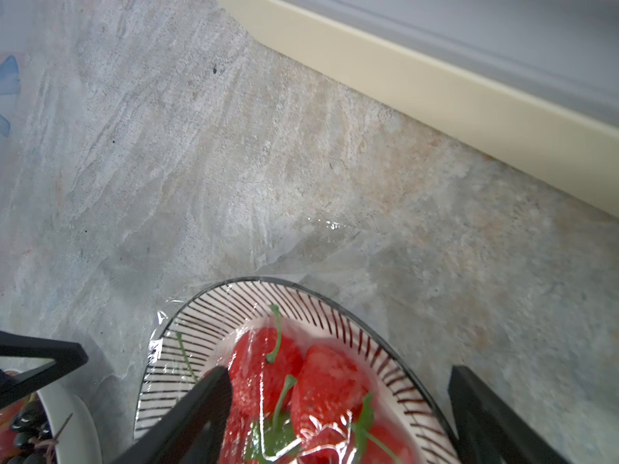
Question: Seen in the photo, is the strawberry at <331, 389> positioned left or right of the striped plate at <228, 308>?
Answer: right

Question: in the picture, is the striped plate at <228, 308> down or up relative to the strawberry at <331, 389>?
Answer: up

